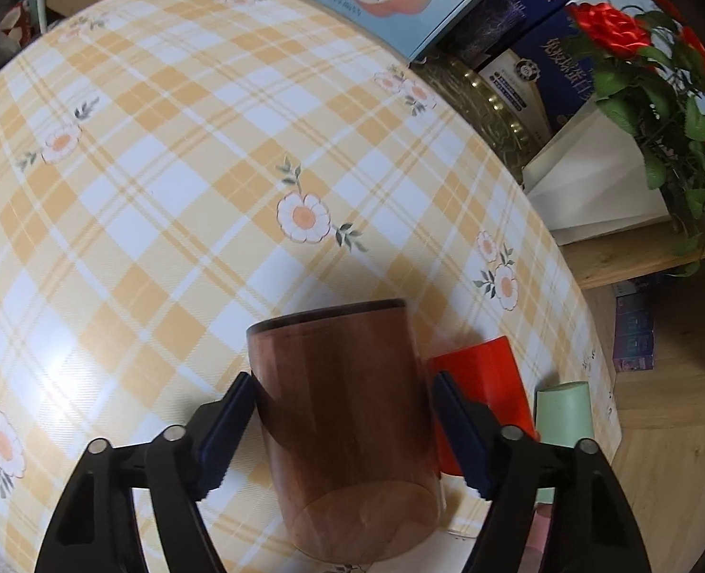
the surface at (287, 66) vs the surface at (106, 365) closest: the surface at (106, 365)
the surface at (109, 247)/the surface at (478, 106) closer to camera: the surface at (109, 247)
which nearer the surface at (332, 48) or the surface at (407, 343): the surface at (407, 343)
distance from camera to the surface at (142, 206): 11 centimeters
